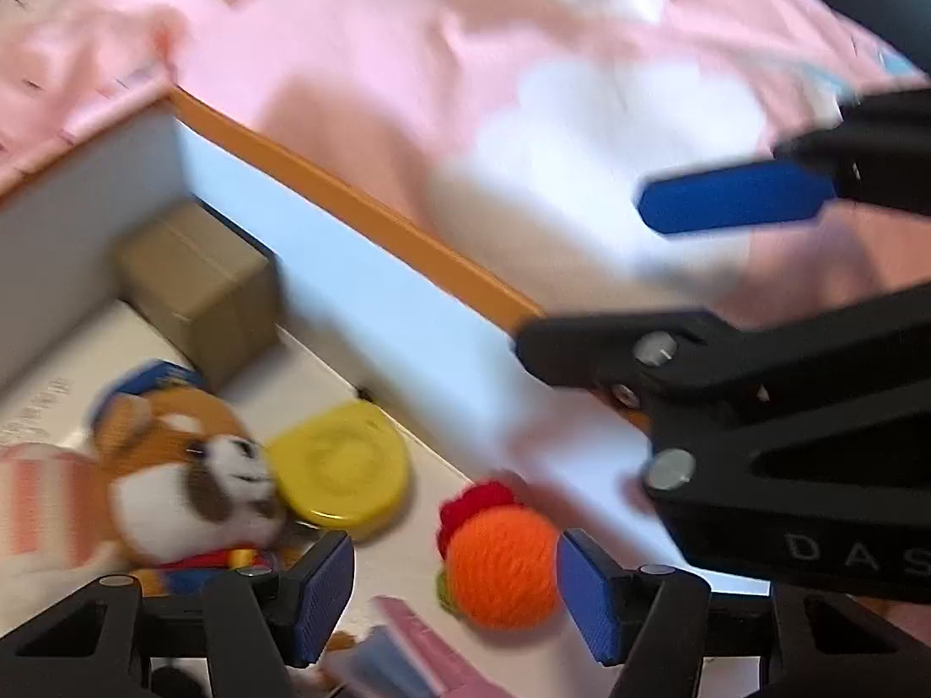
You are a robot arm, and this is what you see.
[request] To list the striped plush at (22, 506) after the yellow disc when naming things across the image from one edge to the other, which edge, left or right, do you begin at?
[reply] right
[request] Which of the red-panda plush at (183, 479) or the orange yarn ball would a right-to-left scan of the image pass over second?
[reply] the red-panda plush
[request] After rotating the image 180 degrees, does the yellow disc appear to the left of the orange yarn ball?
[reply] no
